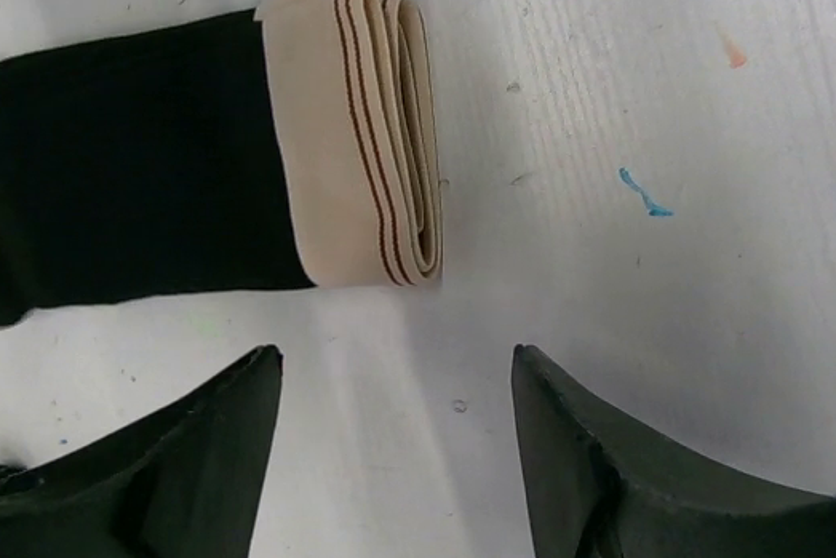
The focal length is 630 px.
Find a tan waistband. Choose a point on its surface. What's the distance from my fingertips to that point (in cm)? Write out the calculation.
Where the fingertips would meet: at (399, 356), depth ≈ 14.8 cm
Tan waistband: at (344, 47), depth ≈ 15.4 cm
Forward = object depth − fingertip depth = 15.4 − 14.8 = 0.6 cm
Right of the fingertips ≈ -1.4 cm
Down from the fingertips ≈ -7.5 cm
Straight-line distance = √(forward² + right² + down²) = √(0.6² + (-1.4)² + (-7.5)²) = 7.7 cm
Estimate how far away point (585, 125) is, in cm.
15.4
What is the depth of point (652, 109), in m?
0.15
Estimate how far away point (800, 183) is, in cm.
13.5
